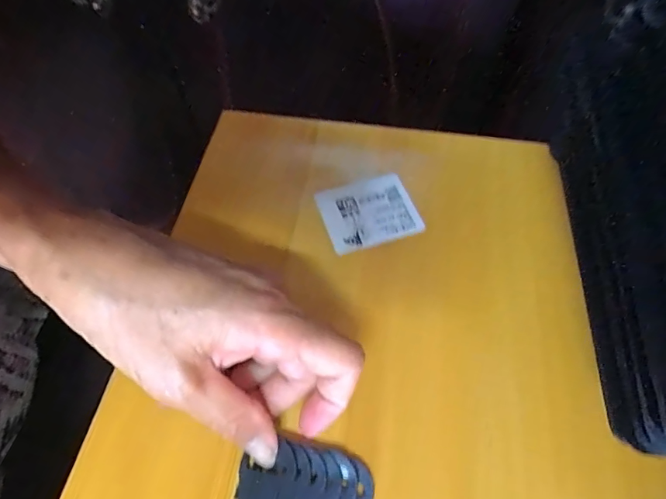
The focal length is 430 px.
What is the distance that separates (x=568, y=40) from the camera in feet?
0.69

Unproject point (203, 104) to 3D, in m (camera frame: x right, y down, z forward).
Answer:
(-0.148, -0.166, 0.495)

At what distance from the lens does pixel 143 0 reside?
0.42 metres

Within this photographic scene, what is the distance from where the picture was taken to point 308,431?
0.20 metres

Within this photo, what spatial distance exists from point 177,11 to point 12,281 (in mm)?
299

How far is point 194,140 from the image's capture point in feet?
1.74

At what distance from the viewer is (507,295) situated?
43.2 cm

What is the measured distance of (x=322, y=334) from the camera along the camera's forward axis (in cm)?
18.0

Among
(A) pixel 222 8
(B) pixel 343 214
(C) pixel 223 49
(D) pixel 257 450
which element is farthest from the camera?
(C) pixel 223 49

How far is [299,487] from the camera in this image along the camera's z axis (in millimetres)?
194

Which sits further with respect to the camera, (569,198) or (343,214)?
(569,198)

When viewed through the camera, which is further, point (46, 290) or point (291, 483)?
point (291, 483)

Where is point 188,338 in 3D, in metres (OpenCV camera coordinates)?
(-0.054, 0.033, 0.162)

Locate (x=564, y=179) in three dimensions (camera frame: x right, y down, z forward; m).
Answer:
(0.174, -0.053, 0.325)

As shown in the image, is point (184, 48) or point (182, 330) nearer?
point (182, 330)

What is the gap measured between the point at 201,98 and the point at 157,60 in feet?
0.19

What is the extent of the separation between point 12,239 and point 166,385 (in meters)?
0.08

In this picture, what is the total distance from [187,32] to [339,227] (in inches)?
11.78

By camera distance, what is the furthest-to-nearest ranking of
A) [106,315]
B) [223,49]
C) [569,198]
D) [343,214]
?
[223,49] → [569,198] → [343,214] → [106,315]

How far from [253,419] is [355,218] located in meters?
0.14

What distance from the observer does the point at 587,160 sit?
0.30 meters

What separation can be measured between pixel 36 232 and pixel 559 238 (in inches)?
14.44

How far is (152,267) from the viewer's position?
16.2cm
